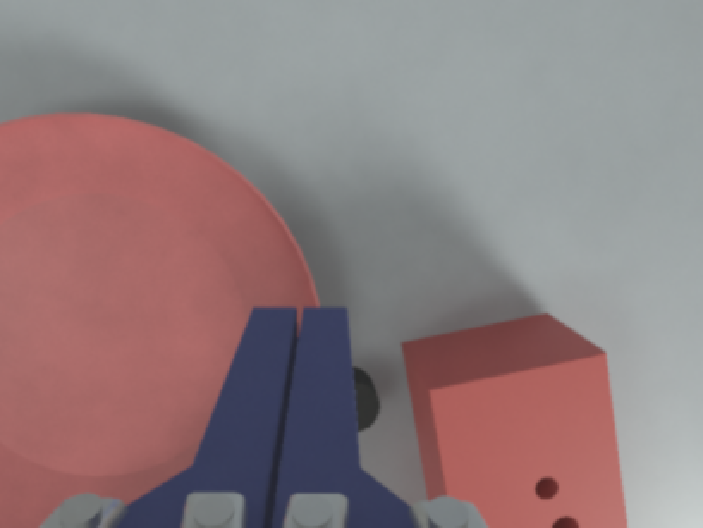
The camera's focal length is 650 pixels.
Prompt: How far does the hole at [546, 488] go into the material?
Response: Approx. 11 mm.

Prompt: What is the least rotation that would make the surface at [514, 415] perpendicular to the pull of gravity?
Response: Approx. 0 degrees.

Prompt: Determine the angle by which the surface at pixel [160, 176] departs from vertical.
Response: Approx. 65 degrees.

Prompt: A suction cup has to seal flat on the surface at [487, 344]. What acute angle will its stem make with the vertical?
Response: Approx. 90 degrees.

